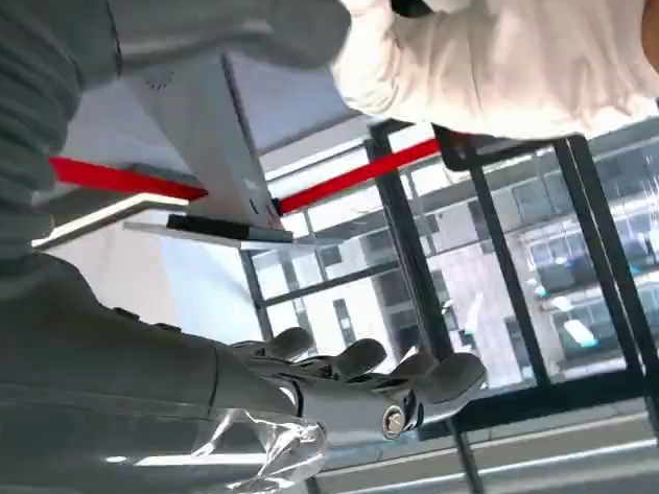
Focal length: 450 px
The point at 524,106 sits 0.6 metres from the camera.
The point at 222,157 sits 1.1 metres from the camera.
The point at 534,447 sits 2.9 metres from the camera.
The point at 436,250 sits 3.0 metres from the camera.
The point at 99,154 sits 2.5 metres from the camera.
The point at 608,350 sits 2.7 metres from the camera.
